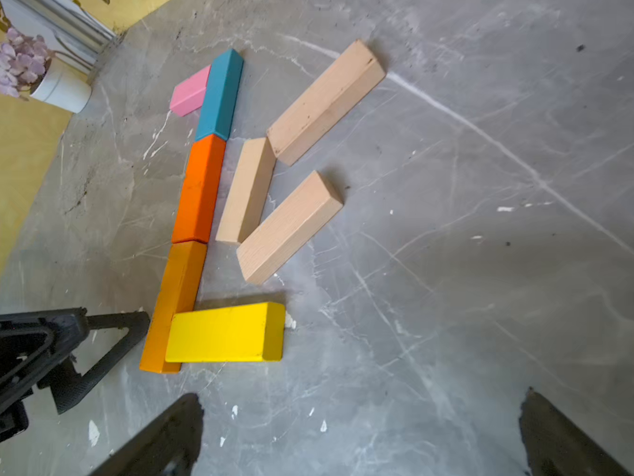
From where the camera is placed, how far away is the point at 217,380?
220 mm

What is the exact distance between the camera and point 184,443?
3.68 inches

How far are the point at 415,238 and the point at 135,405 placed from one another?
243 mm

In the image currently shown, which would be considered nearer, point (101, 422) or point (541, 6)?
point (541, 6)

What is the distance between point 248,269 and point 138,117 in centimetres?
34.5

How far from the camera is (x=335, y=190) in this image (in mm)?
207

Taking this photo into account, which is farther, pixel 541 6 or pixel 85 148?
pixel 85 148

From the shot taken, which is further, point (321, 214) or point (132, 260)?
point (132, 260)

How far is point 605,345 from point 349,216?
13.2 cm

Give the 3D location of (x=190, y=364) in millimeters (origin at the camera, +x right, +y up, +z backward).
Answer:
(-87, -83, -240)

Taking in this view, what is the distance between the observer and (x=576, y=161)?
0.419 ft

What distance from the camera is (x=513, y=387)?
0.394 feet

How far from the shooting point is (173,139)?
371 millimetres

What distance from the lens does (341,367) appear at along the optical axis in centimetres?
16.8

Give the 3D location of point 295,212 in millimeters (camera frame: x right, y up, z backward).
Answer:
(-12, 15, -201)

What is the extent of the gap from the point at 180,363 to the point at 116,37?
65.3 centimetres

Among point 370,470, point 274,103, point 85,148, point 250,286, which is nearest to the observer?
point 370,470

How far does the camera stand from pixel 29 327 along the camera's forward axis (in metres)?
0.211

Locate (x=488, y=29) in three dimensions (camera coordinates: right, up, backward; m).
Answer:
(0.101, 0.113, -0.173)

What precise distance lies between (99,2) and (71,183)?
0.321m

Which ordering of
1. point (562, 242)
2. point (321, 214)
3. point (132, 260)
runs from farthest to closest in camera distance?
point (132, 260), point (321, 214), point (562, 242)

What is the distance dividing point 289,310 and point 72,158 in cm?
53.5

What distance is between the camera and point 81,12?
0.635m
